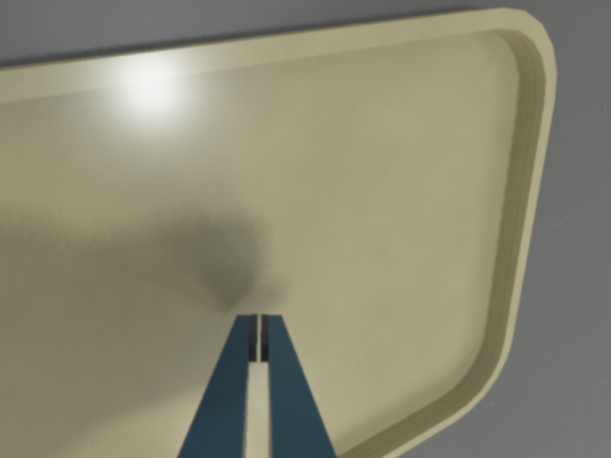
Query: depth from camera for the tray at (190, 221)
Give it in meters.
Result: Close to 0.113 meters.
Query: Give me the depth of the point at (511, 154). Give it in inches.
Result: That's 6.8 inches.
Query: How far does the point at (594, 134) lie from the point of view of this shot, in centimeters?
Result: Maybe 20.4 centimeters.
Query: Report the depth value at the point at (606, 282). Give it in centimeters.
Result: 27.2 centimeters or so.
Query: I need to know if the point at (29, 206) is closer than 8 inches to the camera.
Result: yes
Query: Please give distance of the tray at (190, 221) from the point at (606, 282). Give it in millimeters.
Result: Just about 266 millimeters.
